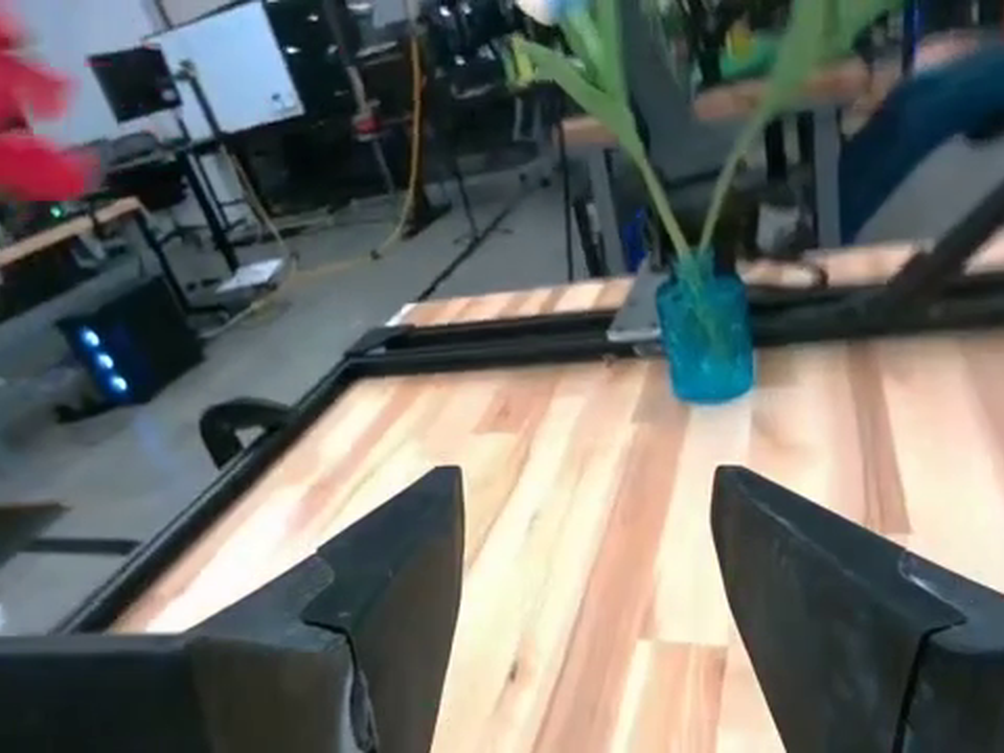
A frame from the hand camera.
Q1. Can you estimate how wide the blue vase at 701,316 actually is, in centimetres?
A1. 6.2

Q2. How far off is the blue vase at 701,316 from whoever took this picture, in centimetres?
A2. 48.8

